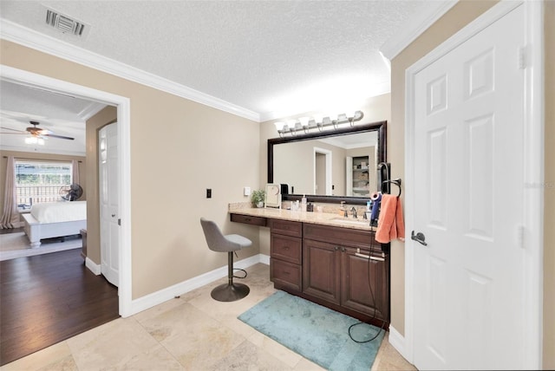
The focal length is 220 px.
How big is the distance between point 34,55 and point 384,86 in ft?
10.1

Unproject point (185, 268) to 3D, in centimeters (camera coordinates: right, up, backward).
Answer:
(-110, -98, -264)

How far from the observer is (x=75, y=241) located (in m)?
4.90

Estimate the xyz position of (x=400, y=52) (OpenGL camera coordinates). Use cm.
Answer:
(89, 97, -163)

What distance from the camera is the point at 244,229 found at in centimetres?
344

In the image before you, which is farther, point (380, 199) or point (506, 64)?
point (380, 199)

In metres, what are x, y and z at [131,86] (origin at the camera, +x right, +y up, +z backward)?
(-1.43, 0.97, -2.19)

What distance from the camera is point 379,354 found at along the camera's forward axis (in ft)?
5.37

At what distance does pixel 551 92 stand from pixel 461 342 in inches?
38.1

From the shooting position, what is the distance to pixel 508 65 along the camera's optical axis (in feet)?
2.59

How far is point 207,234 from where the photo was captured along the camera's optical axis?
243cm

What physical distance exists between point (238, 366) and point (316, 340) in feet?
2.07

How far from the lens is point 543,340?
2.20 feet

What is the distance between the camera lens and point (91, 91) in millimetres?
1929

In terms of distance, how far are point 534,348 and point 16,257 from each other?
20.0 ft

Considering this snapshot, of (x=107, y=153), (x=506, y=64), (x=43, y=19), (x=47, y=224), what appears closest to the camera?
(x=506, y=64)

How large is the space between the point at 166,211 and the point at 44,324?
136 centimetres

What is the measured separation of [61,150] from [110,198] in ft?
19.7

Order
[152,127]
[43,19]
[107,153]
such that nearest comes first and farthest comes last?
[43,19]
[152,127]
[107,153]

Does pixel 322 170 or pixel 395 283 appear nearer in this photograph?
pixel 395 283

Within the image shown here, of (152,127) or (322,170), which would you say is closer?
(152,127)

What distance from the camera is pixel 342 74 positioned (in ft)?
7.32

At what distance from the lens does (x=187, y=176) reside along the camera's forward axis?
2.68m
